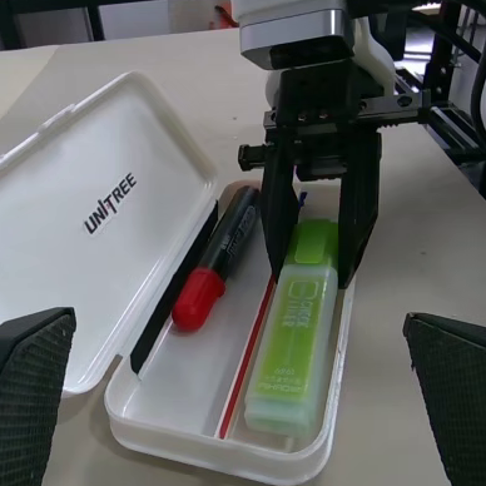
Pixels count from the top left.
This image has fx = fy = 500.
### Find the distance between the red marker and the camera. (Unit: centimetres)
25.5 cm

### open gripper how much for the green highlighter, in centimetres?
2.6 cm

### need distance the red marker to the green highlighter
(Unit: centimetres)
7.5 cm

